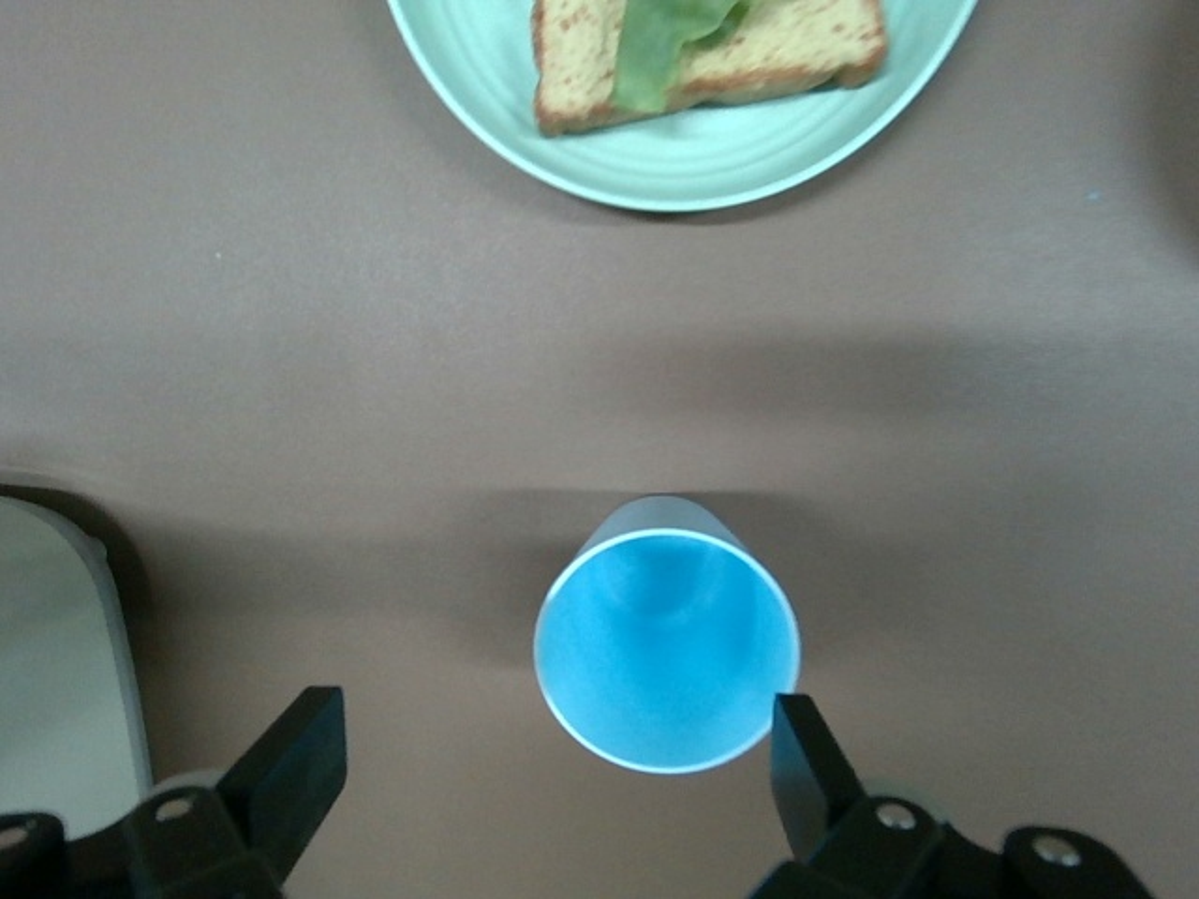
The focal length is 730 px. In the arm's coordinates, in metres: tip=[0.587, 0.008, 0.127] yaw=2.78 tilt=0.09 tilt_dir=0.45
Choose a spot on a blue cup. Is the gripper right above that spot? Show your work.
Blue cup: pixel (667, 632)
Going straight down, the gripper lands at: (599, 564)
Gap right in the image ≈ 0.027 m
Gap up in the image ≈ -0.027 m
Image right, in the arm's axes = (cos(yaw), sin(yaw)) = (cos(2.78), sin(2.78)) = (-0.935, 0.354)
Image up, in the arm's axes = (-sin(yaw), cos(yaw)) = (-0.354, -0.935)
Move = gap right · image right + gap up · image up = 0.027 · (-0.935, 0.354) + (-0.027) · (-0.354, -0.935) = (-0.016, 0.035) m
Target = tip + move = (0.587, 0.008) + (-0.016, 0.035) = (0.571, 0.043) m
Distance to move = √((-0.016)² + 0.035²) = 0.038 m
Lined up (within 0.02 m)? 0.038 ≥ 0.02, so no
